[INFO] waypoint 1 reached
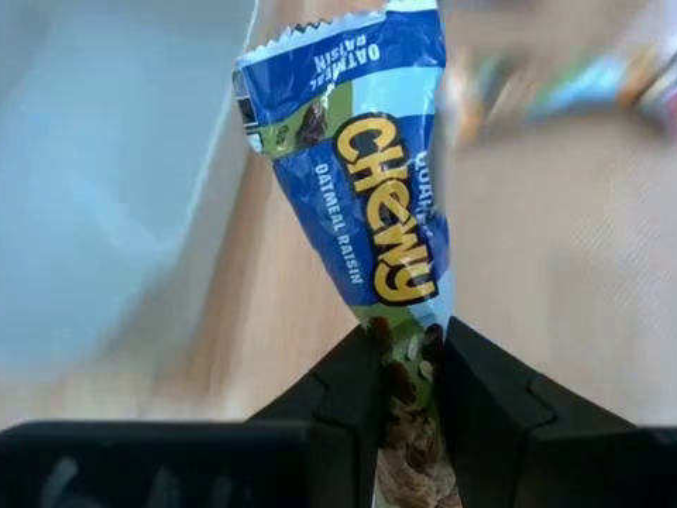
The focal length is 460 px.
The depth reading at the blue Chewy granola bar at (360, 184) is 78 millimeters.
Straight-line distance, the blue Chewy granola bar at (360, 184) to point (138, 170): 185 millimeters.
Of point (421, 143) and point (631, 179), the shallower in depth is point (421, 143).
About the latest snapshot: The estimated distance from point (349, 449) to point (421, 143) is 52 millimeters.
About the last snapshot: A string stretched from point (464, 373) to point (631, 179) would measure 219 millimeters.
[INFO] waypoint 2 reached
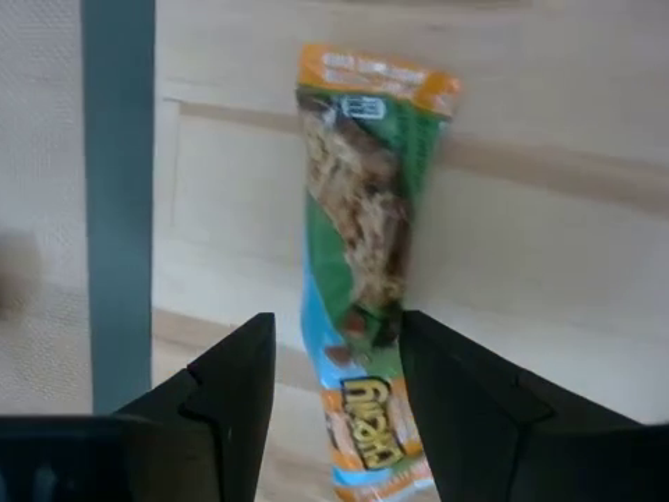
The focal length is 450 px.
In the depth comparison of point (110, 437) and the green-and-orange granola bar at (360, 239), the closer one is point (110, 437).
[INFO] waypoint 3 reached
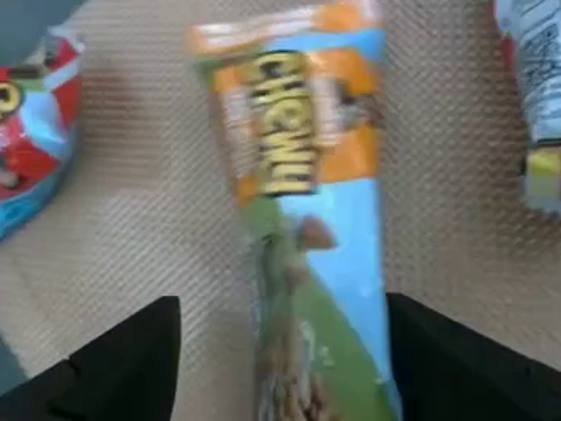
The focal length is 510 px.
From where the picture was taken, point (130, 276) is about 122 millimeters away.
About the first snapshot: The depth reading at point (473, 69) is 261 millimeters.
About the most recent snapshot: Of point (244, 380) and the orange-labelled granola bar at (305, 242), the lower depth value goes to the orange-labelled granola bar at (305, 242).
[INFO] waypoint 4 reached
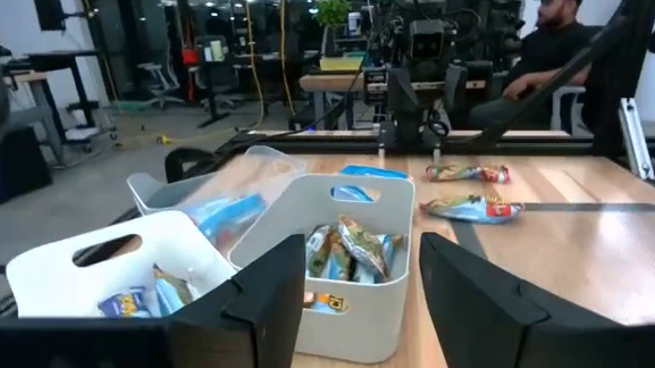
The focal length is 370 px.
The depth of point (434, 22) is 527 millimeters.
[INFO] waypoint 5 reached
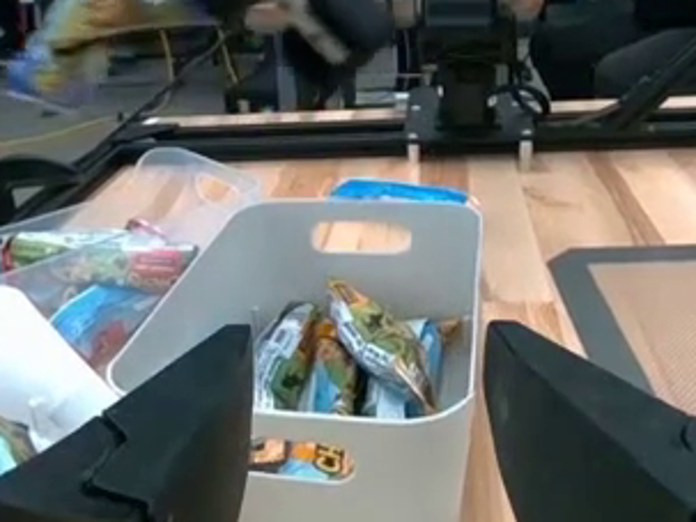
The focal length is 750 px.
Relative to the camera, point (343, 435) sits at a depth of 245 millimeters.
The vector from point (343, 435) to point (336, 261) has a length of 196 millimeters.
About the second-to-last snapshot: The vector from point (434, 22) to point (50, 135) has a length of 3919 millimeters.
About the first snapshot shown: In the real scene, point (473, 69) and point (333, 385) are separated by 243 millimeters, point to point.
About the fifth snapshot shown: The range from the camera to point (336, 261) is 433 millimeters.
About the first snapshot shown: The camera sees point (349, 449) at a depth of 45 millimeters.
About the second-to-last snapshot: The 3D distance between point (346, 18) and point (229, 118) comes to 2082 millimeters.
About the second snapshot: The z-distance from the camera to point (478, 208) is 136 millimeters.
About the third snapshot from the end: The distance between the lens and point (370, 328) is 89 millimeters.
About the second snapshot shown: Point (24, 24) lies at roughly 150 millimeters from the camera.
